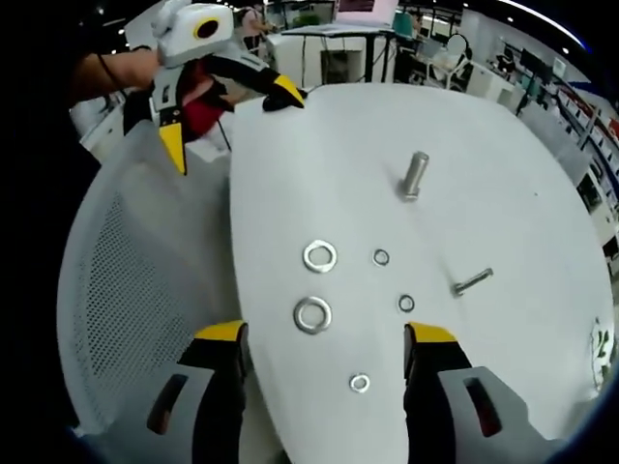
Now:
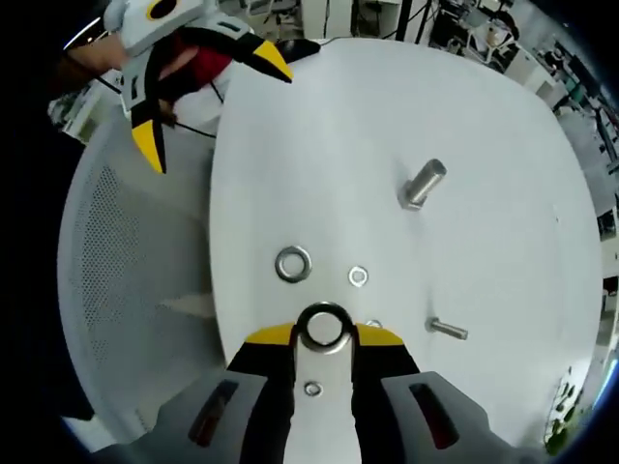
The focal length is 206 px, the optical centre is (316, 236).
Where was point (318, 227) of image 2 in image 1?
[336, 222]
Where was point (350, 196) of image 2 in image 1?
[358, 196]
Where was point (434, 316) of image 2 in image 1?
[456, 282]
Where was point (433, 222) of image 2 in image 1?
[430, 208]
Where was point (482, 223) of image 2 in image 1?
[469, 204]
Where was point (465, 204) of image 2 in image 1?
[451, 192]
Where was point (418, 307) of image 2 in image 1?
[439, 278]
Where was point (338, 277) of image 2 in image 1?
[362, 261]
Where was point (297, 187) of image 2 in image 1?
[311, 194]
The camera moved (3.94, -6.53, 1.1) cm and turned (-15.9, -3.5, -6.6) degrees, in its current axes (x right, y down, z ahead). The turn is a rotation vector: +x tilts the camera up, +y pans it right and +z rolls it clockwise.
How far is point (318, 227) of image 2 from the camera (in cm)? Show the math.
Match in image 1: (336, 222)
Lens distortion: small
Without the rotation = (336, 222) rotated by (15.9, 3.5, 6.6) degrees = (355, 165)
Disparity in y = 165 − 227 = -62 px
Pixels from centre = 165 − 236 = -71 px
Depth = (focal length × move down − pixels from centre × move ahead) / disparity = (206 × (-6.53) − (-71) × 1.1) / (-62) = (-1345.18 − (-78.1)) / (-62) = -1267.08 / (-62) = 20.4 cm
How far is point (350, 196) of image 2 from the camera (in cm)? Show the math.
Match in image 1: (358, 196)
Lens distortion: small
Without the rotation = (358, 196) rotated by (15.9, 3.5, 6.6) degrees = (385, 137)
Disparity in y = 137 − 196 = -59 px
Pixels from centre = 137 − 236 = -99 px
Depth = (focal length × move down − pixels from centre × move ahead) / disparity = (206 × (-6.53) − (-99) × 1.1) / (-59) = (-1345.18 − (-108.9)) / (-59) = -1236.28 / (-59) = 21.0 cm
